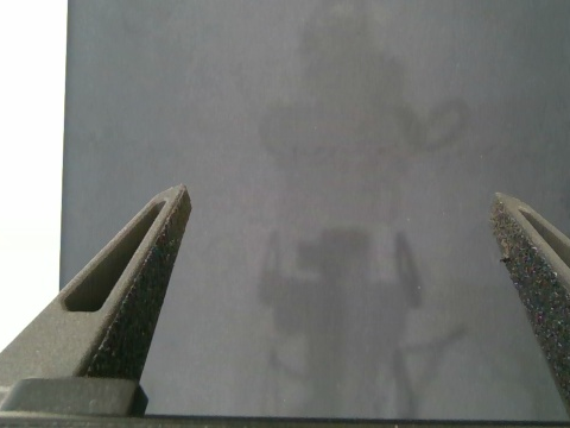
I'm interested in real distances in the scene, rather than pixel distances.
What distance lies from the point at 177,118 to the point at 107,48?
96mm

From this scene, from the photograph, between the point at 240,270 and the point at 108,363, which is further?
the point at 240,270

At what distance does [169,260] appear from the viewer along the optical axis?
0.360 ft

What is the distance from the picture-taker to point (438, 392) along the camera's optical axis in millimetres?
315

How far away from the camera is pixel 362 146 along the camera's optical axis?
1.086ft

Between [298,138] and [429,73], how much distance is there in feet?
0.414

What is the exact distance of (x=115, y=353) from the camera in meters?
0.078

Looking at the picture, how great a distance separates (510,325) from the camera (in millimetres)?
308

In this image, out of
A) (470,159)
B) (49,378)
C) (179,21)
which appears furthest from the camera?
(179,21)

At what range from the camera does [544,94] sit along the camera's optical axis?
0.310 m

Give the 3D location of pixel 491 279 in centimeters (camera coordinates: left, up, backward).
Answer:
(-17.3, -5.5, -31.2)

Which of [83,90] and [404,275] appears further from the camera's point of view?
[83,90]

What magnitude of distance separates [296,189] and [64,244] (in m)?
0.219

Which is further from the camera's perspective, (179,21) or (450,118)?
(179,21)

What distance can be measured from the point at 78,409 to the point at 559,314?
0.099 metres

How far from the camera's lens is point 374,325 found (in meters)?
0.325

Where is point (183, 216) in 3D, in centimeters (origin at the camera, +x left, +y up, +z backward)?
(3.2, -0.1, -12.3)

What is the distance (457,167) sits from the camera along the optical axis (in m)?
0.319

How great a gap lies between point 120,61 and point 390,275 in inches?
12.26

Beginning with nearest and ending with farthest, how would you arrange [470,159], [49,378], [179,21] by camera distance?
1. [49,378]
2. [470,159]
3. [179,21]

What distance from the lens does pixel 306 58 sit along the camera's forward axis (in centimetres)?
34.0

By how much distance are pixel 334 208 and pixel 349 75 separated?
0.118 metres

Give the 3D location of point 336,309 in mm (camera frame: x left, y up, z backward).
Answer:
(-45, -82, -330)
